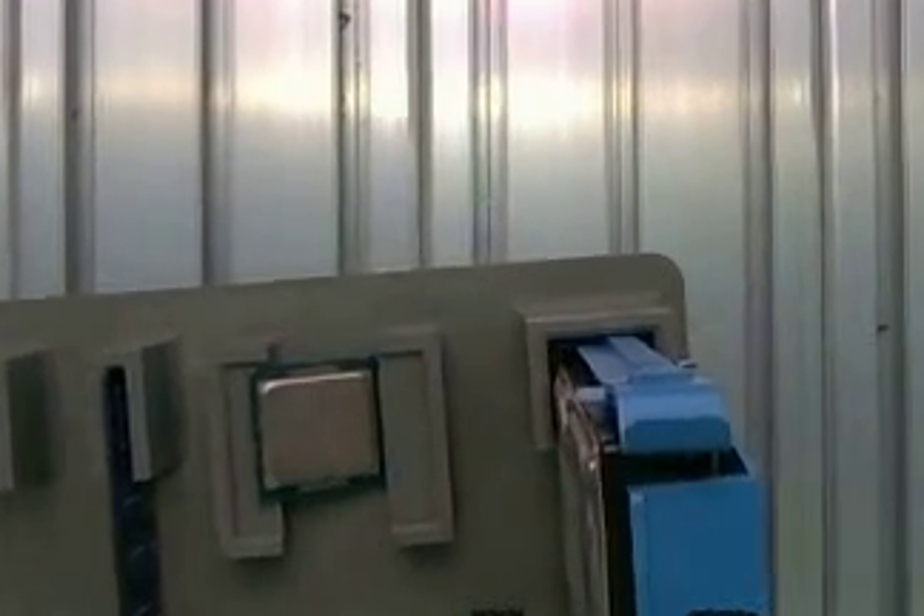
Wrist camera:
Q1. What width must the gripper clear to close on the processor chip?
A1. 33 mm

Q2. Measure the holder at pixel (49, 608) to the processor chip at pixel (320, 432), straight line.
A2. 94 mm

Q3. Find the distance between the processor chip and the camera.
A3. 313 mm

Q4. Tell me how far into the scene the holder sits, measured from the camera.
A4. 318 mm

